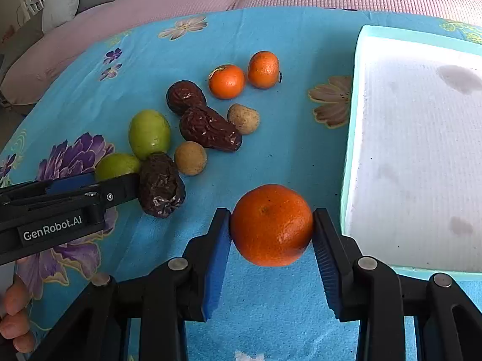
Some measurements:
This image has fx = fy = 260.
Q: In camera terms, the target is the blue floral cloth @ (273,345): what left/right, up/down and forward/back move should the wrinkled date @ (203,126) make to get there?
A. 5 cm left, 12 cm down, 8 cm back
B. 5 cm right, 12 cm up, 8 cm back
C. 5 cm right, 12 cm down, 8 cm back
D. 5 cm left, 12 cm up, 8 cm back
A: C
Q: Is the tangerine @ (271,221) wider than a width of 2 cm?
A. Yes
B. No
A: A
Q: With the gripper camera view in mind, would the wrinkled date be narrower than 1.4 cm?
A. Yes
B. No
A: B
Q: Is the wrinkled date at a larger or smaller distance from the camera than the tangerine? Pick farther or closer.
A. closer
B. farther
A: B
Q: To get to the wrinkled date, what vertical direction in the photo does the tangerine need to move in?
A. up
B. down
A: A
